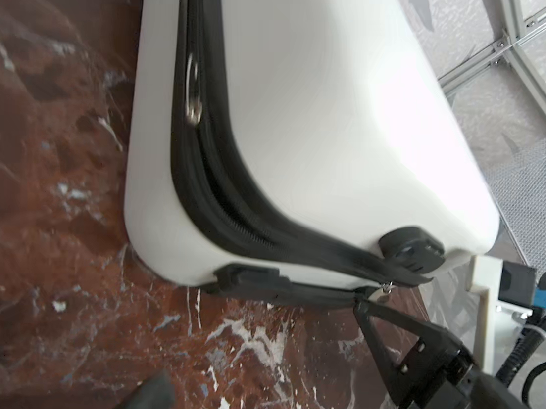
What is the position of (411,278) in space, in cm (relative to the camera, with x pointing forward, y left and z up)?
(26.1, -11.5, -5.7)

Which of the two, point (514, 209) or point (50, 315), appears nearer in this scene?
point (50, 315)

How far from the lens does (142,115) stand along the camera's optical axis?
0.27m

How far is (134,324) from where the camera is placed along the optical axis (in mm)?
231

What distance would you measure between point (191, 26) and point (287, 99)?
10.0 cm

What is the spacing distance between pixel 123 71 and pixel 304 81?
0.22 meters

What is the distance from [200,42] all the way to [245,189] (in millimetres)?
94

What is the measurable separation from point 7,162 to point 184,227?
0.353 feet

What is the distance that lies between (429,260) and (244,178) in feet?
0.48

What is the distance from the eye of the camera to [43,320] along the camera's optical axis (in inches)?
7.89

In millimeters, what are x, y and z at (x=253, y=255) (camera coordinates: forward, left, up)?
(218, 11, -31)

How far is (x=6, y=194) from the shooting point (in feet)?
0.70

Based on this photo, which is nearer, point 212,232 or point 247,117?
point 247,117

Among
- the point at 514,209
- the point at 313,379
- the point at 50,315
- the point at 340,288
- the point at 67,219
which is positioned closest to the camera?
the point at 50,315

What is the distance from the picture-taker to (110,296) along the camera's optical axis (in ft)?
0.75

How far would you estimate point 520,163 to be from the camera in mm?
611

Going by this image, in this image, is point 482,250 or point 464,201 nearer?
point 464,201

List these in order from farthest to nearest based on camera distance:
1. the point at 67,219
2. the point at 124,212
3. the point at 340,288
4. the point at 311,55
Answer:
the point at 340,288
the point at 124,212
the point at 67,219
the point at 311,55

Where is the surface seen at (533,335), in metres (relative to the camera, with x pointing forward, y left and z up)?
(0.225, -0.196, -0.092)

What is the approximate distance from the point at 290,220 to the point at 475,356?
0.18 metres

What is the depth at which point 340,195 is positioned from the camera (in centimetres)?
17.8

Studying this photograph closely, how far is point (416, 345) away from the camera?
269mm

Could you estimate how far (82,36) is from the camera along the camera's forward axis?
30.2cm
